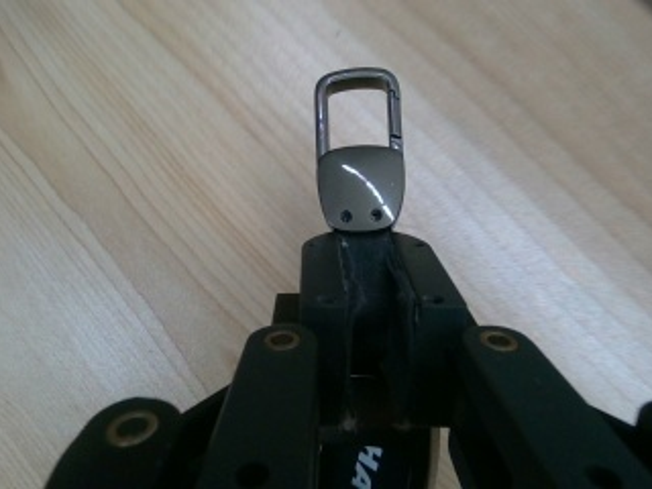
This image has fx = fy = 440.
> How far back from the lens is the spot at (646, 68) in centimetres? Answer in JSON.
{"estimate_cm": 15.1}
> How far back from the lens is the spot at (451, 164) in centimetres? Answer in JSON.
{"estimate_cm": 15.1}
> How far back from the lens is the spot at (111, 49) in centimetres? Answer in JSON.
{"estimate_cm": 16.8}
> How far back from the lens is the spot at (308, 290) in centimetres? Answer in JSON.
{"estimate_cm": 8.0}
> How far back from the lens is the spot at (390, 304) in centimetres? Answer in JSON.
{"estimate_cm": 9.0}
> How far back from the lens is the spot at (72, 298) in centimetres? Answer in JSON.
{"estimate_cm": 15.5}
